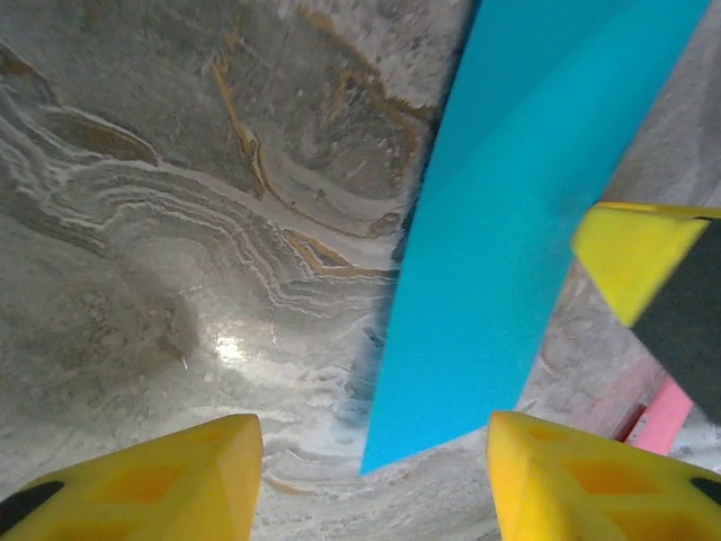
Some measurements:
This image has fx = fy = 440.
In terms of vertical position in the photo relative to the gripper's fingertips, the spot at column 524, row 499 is further down.
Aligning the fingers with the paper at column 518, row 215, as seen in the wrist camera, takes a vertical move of 26 millimeters up.
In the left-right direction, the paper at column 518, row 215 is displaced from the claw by 48 millimeters to the right.
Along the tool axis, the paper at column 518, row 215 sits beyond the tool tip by 69 millimeters.
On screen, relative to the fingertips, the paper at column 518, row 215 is higher.
